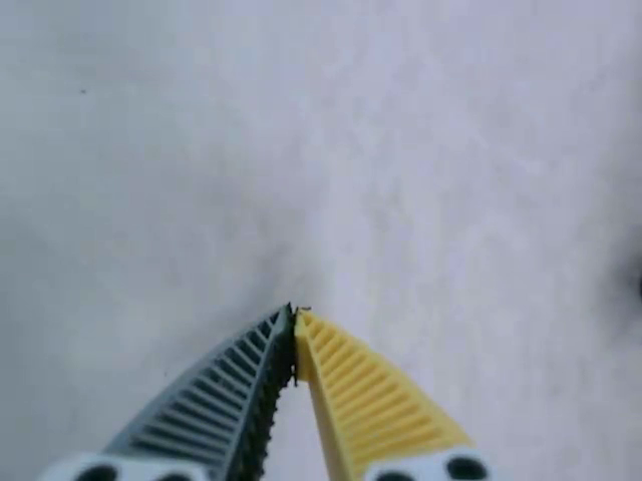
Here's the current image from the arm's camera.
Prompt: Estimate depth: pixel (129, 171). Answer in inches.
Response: I'd estimate 5.7 inches.

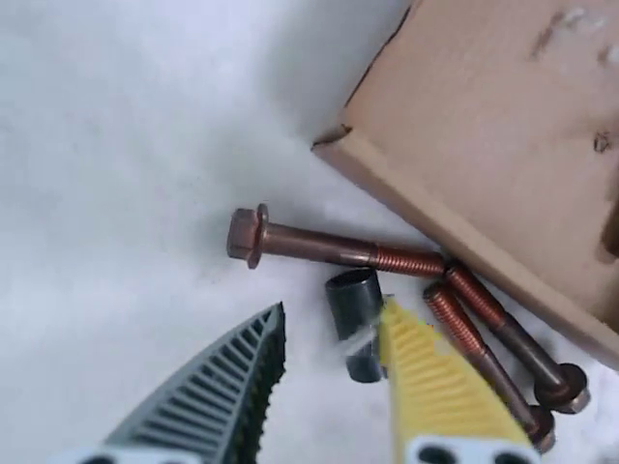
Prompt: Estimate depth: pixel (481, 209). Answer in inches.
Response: I'd estimate 6.6 inches.

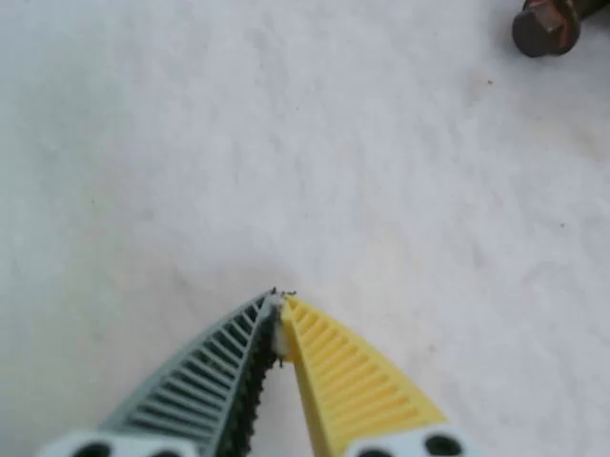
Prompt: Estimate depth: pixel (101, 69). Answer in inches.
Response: I'd estimate 6.7 inches.

